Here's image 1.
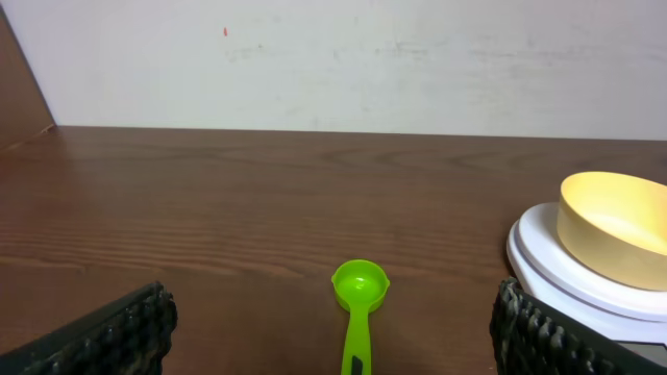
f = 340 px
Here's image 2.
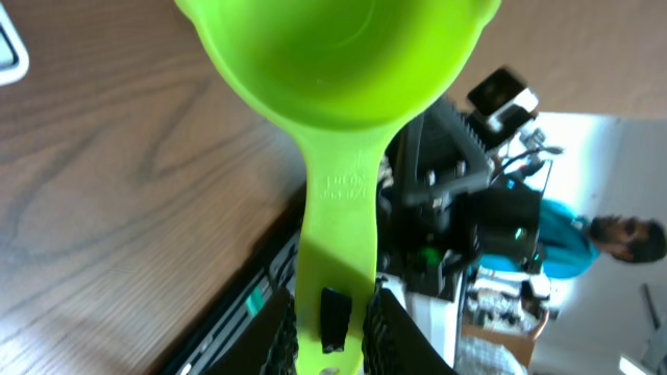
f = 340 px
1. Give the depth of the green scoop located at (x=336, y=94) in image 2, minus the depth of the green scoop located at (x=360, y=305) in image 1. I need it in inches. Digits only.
-7.9
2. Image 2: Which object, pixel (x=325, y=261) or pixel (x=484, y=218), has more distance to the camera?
pixel (x=484, y=218)
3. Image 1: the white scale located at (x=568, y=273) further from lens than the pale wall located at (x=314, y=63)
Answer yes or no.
no
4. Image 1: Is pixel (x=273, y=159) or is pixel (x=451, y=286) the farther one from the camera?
pixel (x=273, y=159)
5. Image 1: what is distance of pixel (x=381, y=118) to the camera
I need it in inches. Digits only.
23.6
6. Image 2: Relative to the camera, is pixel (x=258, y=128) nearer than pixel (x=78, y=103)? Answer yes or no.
no
